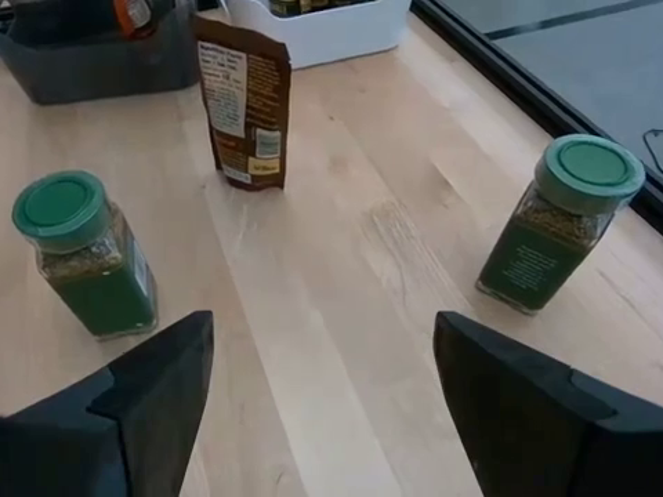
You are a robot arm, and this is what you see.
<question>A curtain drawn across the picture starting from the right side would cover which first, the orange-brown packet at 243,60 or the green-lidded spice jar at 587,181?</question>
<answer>the green-lidded spice jar</answer>
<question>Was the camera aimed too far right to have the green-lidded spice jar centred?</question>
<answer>no</answer>
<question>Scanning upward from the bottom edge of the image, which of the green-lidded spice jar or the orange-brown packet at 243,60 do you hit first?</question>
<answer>the green-lidded spice jar</answer>
